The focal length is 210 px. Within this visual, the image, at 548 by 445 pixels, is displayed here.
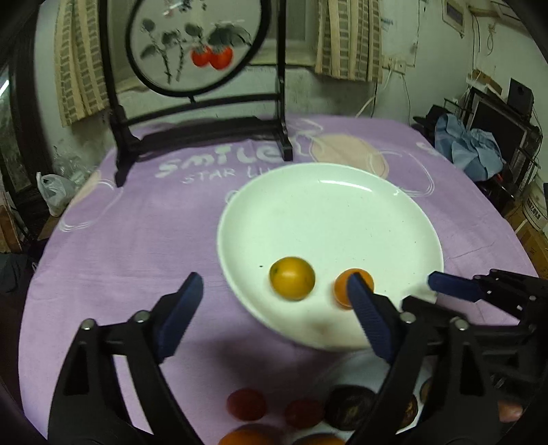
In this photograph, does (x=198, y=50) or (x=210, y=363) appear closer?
(x=210, y=363)

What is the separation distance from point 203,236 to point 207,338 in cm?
12.2

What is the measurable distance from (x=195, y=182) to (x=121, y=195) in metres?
0.148

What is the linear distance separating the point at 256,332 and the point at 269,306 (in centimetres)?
2.8

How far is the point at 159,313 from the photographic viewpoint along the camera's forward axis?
73 mm

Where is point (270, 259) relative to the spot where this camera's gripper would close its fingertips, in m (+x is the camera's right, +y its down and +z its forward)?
(-0.003, 0.009, 0.086)

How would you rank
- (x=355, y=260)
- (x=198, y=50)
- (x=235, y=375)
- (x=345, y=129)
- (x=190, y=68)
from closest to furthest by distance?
(x=235, y=375) < (x=355, y=260) < (x=198, y=50) < (x=190, y=68) < (x=345, y=129)

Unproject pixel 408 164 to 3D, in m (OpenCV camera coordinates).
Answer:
(0.274, -0.108, 0.358)

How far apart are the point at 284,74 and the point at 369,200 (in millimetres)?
268

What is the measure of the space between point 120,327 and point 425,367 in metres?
0.243

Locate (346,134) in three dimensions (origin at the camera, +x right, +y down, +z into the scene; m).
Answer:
(0.162, -0.188, 0.428)

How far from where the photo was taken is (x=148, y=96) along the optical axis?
2.472 feet

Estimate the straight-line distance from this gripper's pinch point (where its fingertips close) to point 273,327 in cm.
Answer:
4.5

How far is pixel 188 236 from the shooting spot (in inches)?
9.55

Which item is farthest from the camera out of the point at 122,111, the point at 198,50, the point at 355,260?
the point at 122,111

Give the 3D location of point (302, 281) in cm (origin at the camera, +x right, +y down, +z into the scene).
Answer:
(2.3, 5.2, 16.5)

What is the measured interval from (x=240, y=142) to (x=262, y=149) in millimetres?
53

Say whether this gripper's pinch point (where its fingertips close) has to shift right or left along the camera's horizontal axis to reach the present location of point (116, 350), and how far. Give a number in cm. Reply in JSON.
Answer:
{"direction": "left", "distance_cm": 6.7}

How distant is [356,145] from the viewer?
0.392 metres

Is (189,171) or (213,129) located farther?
(213,129)

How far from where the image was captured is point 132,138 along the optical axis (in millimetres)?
365

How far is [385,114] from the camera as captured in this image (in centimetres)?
100.4

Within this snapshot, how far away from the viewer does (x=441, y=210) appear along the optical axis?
0.886 feet

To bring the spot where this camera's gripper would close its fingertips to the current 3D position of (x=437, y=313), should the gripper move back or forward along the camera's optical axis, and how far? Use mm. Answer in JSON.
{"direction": "back", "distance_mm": 38}

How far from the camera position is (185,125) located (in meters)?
0.376

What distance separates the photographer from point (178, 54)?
26.2cm

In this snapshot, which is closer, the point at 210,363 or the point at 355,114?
the point at 210,363
